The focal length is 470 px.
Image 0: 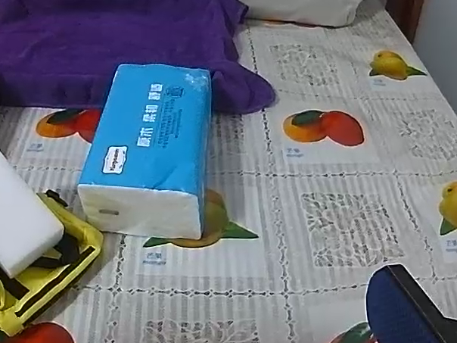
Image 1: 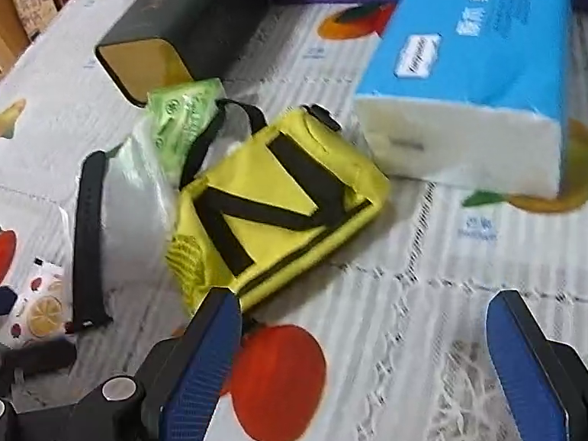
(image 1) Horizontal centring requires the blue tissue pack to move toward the left.
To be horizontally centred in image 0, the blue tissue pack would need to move right.
